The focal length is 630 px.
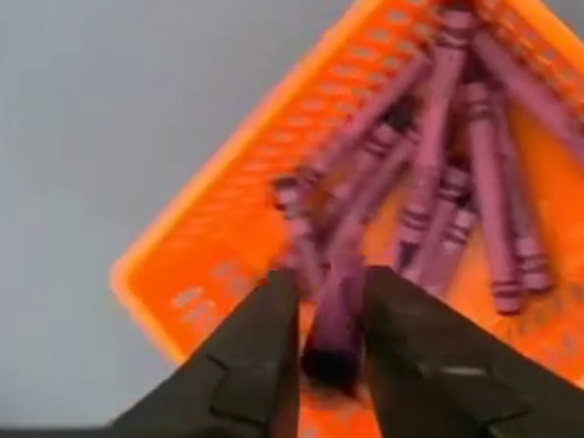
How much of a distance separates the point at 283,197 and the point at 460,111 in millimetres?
66

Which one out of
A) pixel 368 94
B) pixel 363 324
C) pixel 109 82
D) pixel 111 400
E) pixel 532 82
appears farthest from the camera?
pixel 111 400

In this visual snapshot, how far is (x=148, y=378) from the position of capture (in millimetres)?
285

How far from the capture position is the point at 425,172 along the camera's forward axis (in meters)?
0.202

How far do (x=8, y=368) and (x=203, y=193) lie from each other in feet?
0.600

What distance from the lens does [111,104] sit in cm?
26.4

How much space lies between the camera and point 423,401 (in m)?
0.074

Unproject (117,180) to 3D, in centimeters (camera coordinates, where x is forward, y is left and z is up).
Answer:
(27.0, 7.5, 1.7)

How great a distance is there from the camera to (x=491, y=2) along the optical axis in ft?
0.550

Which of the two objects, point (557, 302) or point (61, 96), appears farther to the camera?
point (61, 96)

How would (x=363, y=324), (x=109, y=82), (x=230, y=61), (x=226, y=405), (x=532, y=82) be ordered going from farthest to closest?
(x=109, y=82) > (x=230, y=61) > (x=532, y=82) > (x=363, y=324) > (x=226, y=405)

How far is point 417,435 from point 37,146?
0.250m

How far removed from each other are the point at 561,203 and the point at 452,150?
0.039 meters

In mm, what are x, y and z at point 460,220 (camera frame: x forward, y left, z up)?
(214, -56, 0)

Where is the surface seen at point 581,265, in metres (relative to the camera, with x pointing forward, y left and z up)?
(0.210, -0.094, -0.015)

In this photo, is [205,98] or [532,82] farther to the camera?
[205,98]

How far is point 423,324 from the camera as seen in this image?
0.270 feet

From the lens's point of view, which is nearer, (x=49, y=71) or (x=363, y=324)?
(x=363, y=324)

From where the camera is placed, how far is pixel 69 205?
0.282m

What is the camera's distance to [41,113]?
0.913 feet

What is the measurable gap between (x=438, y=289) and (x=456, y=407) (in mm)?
162

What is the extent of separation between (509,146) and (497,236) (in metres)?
0.029

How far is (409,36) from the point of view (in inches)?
7.55
